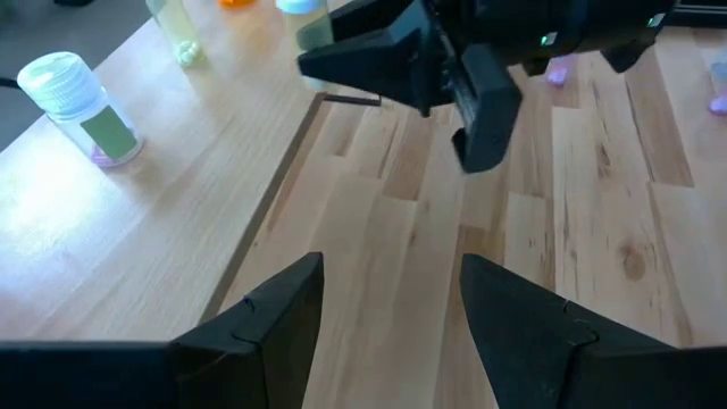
Query: the green label near [105, 126] vs the yellowish bottle near [177, 27], which is further away
Result: The yellowish bottle.
Query: Estimate the green label near [105, 126]'s real width, not how big it looks in the image.
Result: 18 mm.
Query: How long do you think the green label near [105, 126] is?
Result: 28 mm.
